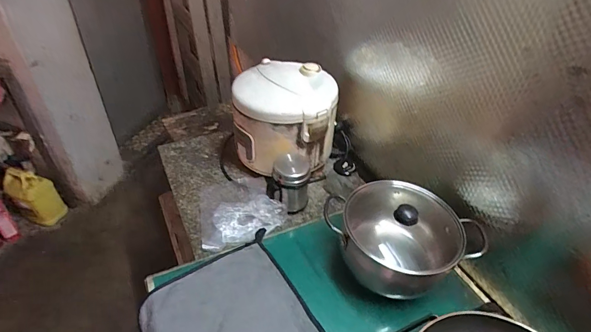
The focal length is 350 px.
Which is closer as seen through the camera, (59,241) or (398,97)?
(398,97)

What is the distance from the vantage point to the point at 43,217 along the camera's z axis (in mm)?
1862

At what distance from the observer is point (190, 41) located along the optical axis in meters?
1.874

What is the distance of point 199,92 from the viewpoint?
2413 mm

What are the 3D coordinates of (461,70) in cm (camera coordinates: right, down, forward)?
(30.9, -17.9, 65.8)

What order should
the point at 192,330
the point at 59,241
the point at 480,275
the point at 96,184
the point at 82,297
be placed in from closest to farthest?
the point at 192,330
the point at 480,275
the point at 82,297
the point at 59,241
the point at 96,184

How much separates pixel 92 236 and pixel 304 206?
4.978 ft

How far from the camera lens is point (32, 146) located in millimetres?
1638

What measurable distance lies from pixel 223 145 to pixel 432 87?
2.053ft

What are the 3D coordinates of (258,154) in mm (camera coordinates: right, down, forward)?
(-95, -29, 908)

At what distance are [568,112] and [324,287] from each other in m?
0.578

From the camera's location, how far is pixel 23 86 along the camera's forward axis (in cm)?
153.8

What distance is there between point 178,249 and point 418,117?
0.755 meters

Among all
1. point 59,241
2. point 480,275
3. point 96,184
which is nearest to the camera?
point 480,275

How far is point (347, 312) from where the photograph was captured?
28.12 inches

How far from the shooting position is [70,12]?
1.628m

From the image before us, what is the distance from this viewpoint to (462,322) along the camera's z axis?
21.83 inches

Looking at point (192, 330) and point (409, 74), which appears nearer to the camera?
point (192, 330)

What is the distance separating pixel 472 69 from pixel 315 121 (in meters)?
0.336

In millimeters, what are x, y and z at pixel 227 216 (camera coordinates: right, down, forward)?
(-158, 119, 825)

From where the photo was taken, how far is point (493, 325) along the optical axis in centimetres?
54.8

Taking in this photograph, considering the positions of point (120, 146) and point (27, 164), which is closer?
point (27, 164)

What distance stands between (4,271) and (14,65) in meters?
0.929
